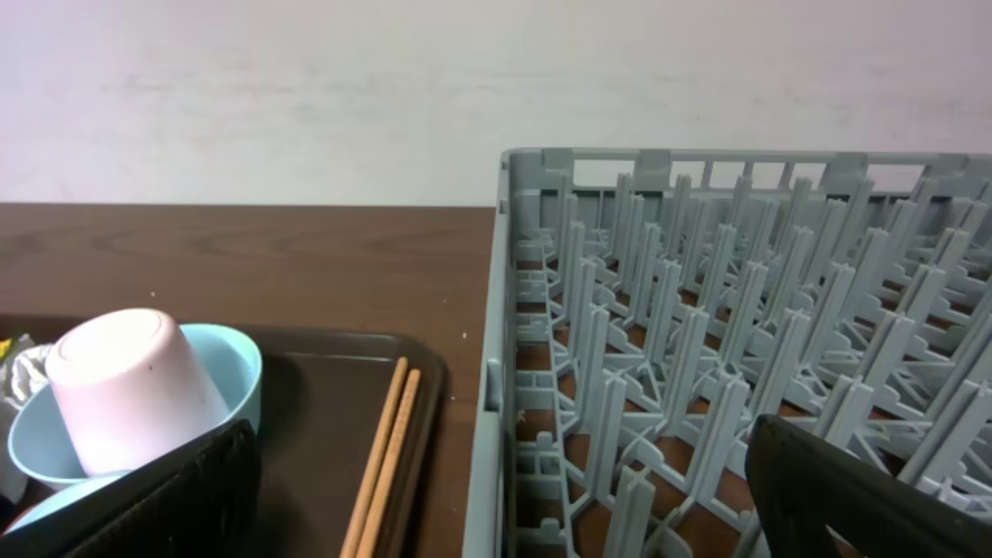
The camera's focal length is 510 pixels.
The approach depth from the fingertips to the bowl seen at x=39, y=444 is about 127 millimetres.
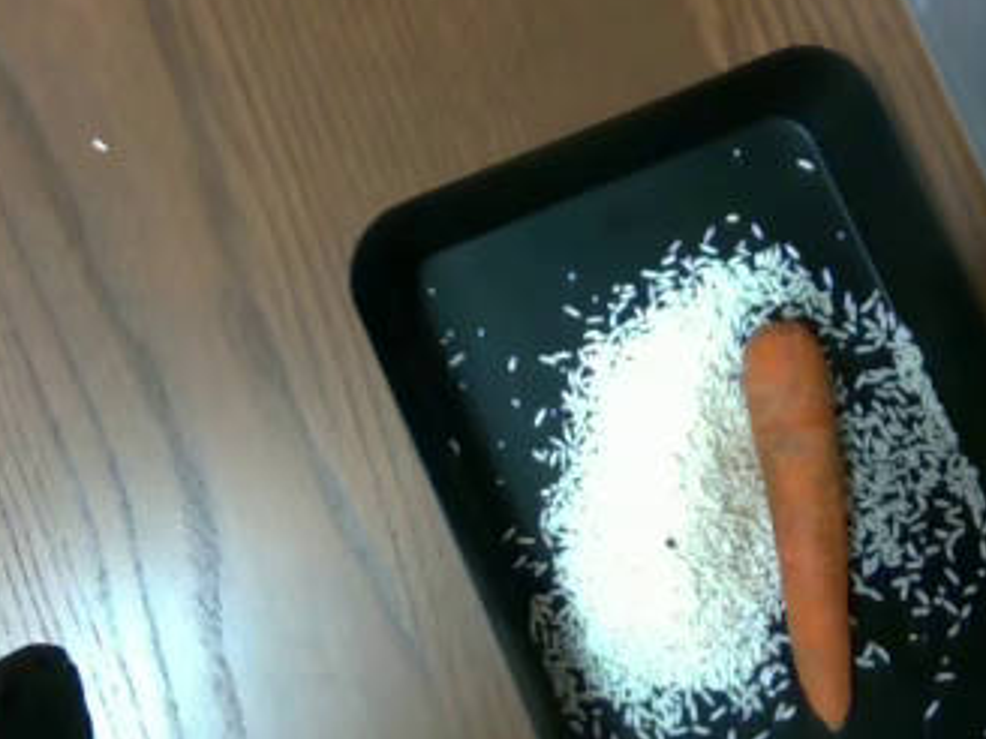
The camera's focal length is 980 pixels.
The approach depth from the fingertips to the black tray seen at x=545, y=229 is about 266 millimetres.
